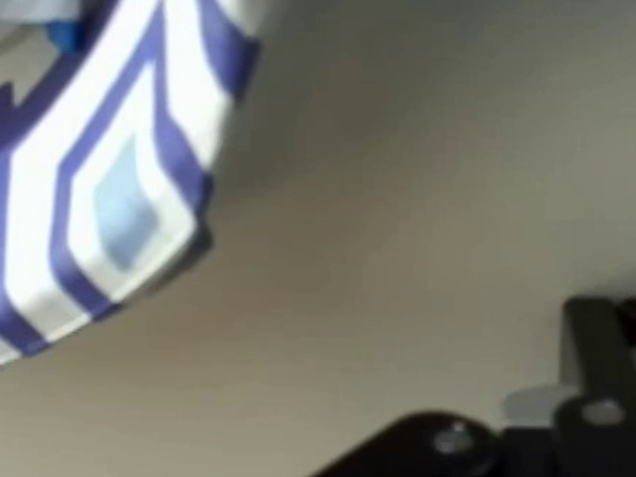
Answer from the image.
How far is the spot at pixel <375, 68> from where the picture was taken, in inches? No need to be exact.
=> ~6 in.
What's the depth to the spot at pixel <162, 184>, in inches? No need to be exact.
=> ~5 in.
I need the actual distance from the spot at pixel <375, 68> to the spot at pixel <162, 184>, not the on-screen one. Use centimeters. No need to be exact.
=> ~4 cm.
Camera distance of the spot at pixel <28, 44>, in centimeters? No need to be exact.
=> ~15 cm.
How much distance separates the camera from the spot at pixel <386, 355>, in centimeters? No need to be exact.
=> ~18 cm.
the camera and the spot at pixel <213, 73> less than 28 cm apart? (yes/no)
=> Yes.
